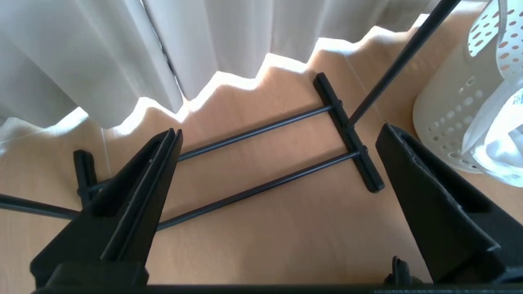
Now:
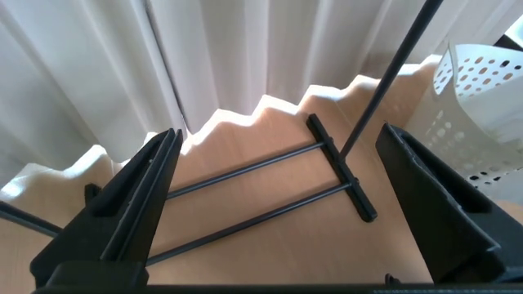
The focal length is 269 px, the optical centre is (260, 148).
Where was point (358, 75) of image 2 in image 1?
[374, 26]
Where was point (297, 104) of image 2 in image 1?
[304, 61]
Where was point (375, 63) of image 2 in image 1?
[395, 13]
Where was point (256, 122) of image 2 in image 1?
[259, 84]
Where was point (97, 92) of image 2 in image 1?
[73, 51]
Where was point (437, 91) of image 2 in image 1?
[471, 52]
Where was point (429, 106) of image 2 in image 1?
[457, 69]
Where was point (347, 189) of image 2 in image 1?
[355, 157]
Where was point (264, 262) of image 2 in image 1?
[265, 233]
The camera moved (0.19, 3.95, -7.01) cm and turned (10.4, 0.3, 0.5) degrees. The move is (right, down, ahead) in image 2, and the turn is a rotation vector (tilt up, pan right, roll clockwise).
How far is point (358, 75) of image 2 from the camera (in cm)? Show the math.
In image 1: (374, 26)
Lens distortion: small
Without the rotation = (374, 26) rotated by (-10.4, -0.3, -0.5) degrees = (365, 80)
Disparity in x = 365 − 358 = 7 px, too small to triangulate
Estimated depth ≈ 108.8 cm
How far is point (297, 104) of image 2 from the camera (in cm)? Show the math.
In image 1: (304, 61)
Lens distortion: small
Without the rotation = (304, 61) rotated by (-10.4, -0.3, -0.5) degrees = (300, 112)
Disparity in y = 112 − 104 = 8 px, too small to triangulate
Estimated depth ≈ 99.6 cm
